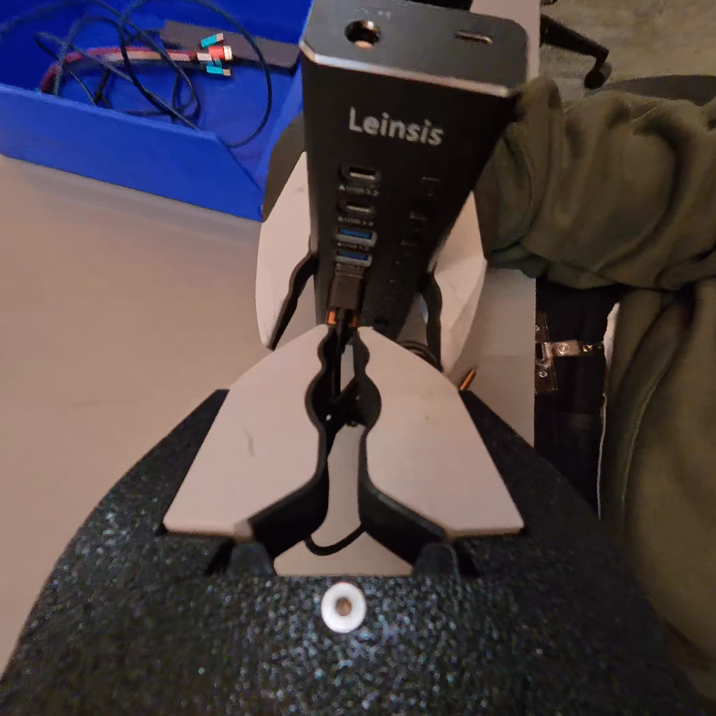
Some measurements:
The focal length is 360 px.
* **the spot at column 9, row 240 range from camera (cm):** 30.7
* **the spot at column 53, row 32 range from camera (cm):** 34.2
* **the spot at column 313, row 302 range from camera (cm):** 29.2
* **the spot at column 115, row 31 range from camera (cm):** 35.6
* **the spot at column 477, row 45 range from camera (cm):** 8.1
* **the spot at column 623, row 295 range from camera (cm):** 30.6
